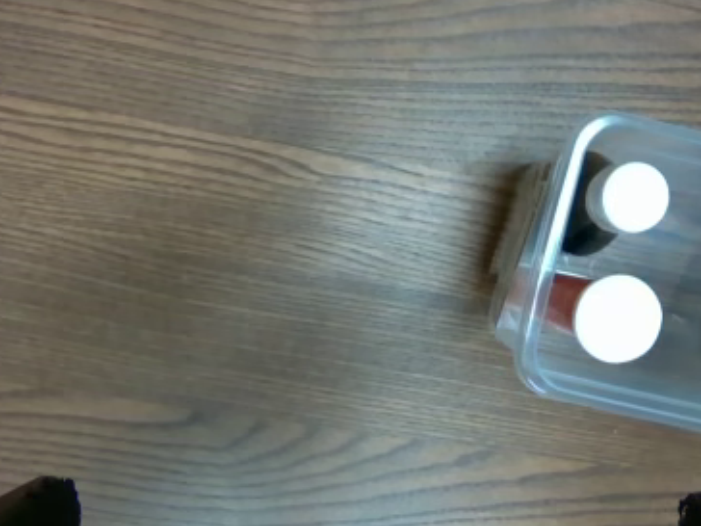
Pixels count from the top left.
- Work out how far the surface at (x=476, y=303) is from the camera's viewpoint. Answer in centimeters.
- I'd say 37.6 cm.
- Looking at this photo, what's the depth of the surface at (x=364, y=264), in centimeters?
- Around 37.1 cm.
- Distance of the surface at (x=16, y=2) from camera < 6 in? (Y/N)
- N
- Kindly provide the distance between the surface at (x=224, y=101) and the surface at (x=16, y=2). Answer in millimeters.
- roughly 123 mm
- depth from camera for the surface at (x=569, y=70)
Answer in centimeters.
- Approximately 37.3 cm.
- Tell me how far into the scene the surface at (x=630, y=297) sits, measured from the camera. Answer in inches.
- It's roughly 9.3 in from the lens.
